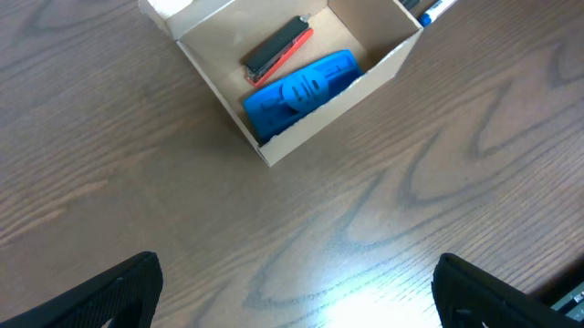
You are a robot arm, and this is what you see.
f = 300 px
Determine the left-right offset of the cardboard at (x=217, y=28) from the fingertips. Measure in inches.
left by 3.1 inches
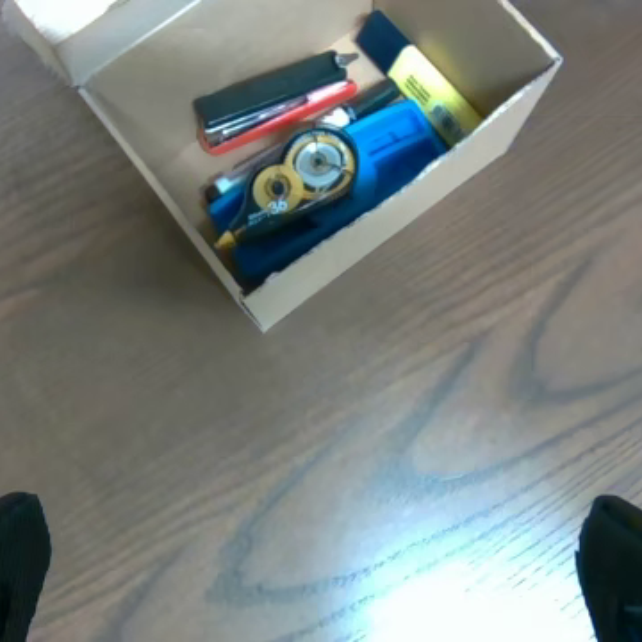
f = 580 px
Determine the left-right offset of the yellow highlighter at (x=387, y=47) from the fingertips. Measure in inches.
right by 2.0 inches
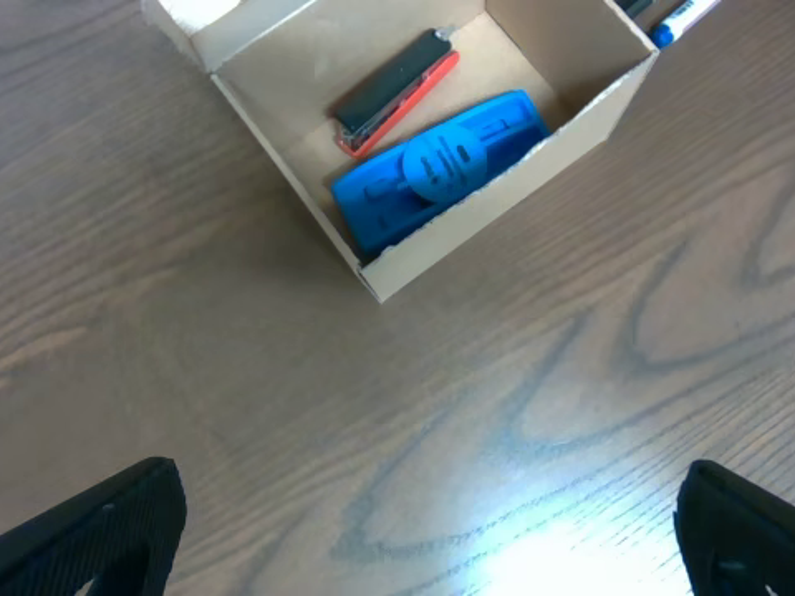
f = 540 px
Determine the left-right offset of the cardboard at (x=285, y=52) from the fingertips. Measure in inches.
left by 3.1 inches
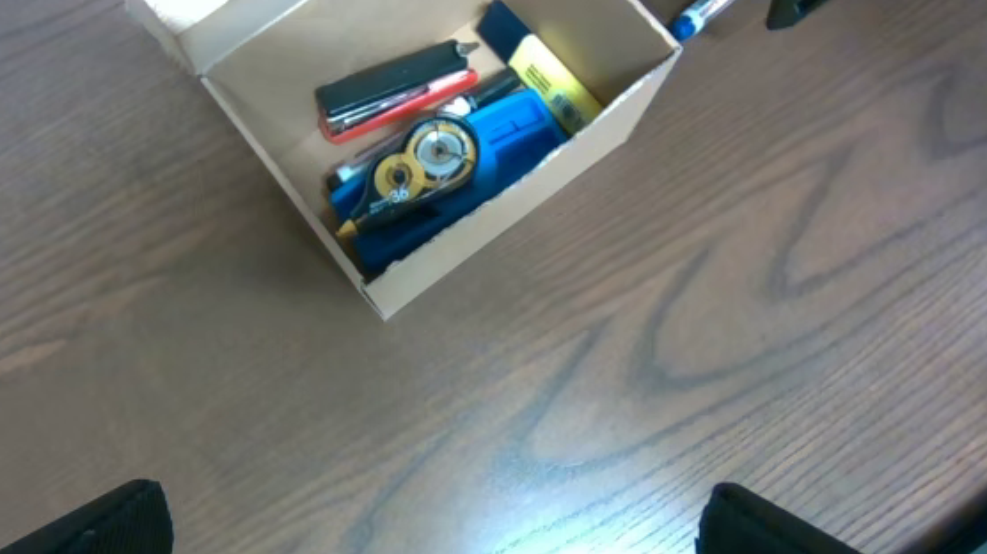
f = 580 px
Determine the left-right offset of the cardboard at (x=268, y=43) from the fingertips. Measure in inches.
left by 3.2 inches
